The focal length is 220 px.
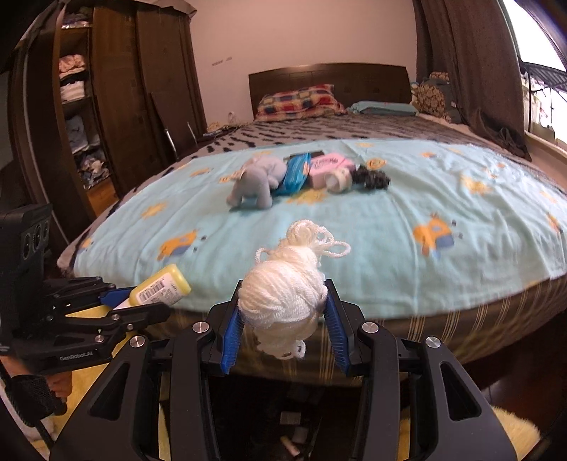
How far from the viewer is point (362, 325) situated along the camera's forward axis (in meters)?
0.076

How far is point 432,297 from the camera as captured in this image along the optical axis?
15.0 centimetres

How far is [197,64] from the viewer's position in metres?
1.585

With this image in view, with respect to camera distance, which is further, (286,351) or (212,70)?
(212,70)

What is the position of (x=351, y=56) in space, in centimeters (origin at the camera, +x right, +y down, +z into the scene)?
(60.9, -157.0, 139.4)

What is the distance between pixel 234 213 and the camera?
0.947 ft

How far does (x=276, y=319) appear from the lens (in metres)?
0.088

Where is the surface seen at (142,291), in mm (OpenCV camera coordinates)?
(-116, 48, 148)

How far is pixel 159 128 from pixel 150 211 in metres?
1.364

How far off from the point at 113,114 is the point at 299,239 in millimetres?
1532

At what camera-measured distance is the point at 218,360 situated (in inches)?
2.54

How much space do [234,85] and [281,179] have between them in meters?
1.974

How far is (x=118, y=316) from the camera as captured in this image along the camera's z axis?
11.6 cm

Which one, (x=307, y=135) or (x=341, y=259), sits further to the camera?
(x=307, y=135)

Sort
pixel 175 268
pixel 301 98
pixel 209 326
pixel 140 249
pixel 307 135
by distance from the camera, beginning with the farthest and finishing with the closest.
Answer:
pixel 301 98, pixel 307 135, pixel 140 249, pixel 175 268, pixel 209 326

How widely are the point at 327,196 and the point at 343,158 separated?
99 millimetres

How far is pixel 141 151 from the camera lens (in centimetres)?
121.1

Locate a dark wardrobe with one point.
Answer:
(106, 106)
